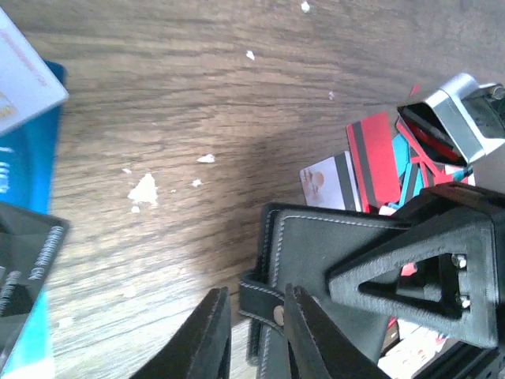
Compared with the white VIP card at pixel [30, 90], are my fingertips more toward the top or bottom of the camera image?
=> bottom
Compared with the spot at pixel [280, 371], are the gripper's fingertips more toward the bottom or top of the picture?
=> top
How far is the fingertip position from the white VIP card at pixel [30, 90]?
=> about 142 mm
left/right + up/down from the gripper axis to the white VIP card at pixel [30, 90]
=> left by 106 mm, then up by 55 mm
